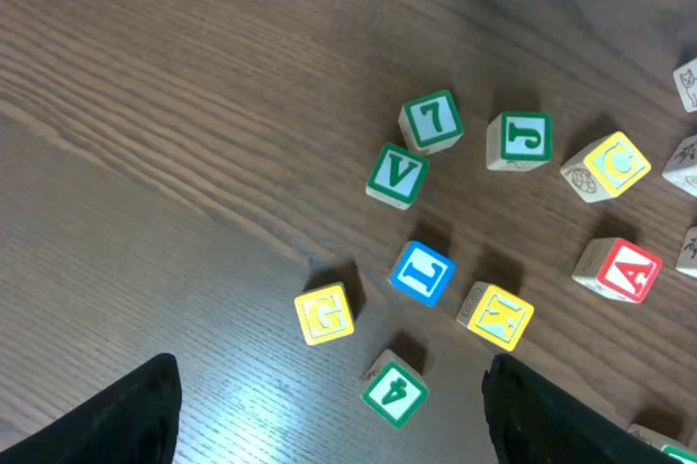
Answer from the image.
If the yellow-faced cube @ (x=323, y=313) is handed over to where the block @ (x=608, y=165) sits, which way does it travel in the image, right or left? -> right
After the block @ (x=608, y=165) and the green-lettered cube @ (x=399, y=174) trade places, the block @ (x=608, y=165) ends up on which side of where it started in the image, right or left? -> left
